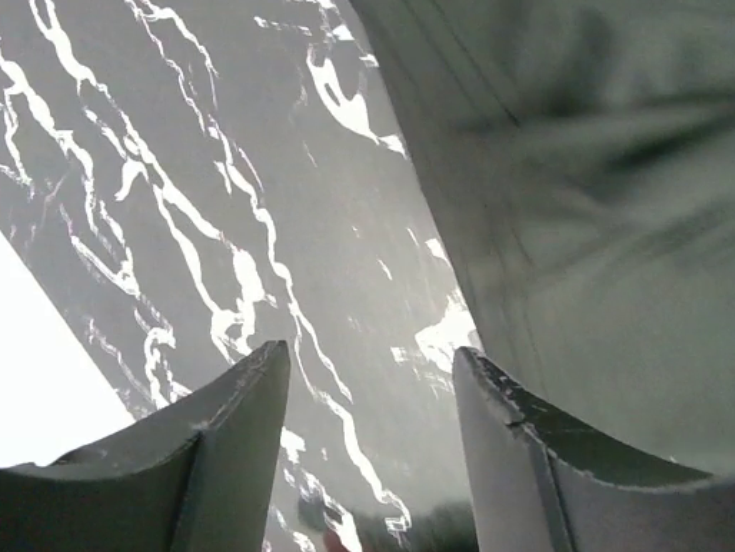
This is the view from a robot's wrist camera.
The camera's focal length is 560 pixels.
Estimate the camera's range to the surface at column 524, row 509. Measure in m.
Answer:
Approx. 0.075 m.
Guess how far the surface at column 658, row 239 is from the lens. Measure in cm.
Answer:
Approx. 16.3 cm.
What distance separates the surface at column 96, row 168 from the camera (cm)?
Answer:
Approx. 24.0 cm.
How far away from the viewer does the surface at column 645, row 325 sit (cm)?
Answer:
Approx. 17.7 cm.
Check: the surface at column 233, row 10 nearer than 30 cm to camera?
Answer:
Yep.
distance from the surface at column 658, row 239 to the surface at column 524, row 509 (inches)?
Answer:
Approx. 4.6 in.
